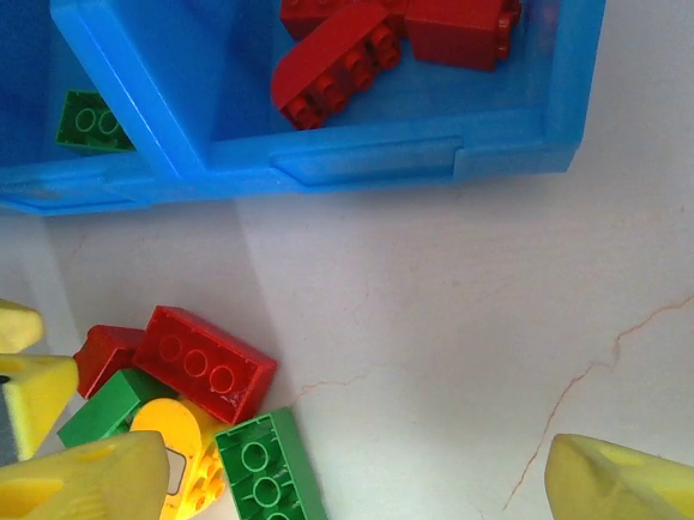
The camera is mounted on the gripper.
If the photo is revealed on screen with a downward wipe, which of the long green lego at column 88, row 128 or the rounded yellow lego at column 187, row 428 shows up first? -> The long green lego
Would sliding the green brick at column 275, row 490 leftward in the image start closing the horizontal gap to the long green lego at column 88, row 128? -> Yes
